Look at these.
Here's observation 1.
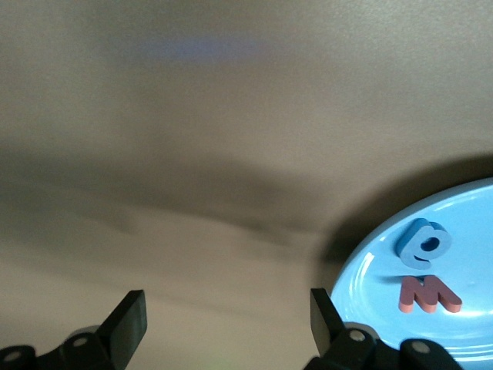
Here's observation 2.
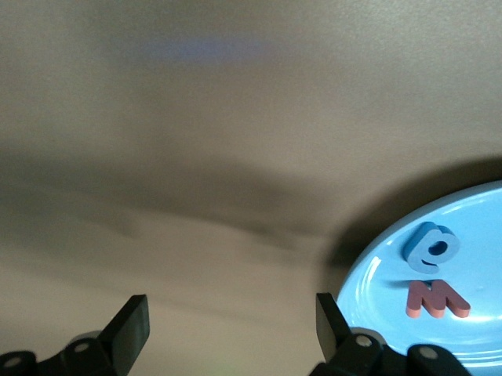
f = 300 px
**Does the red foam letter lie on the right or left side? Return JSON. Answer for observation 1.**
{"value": "right"}

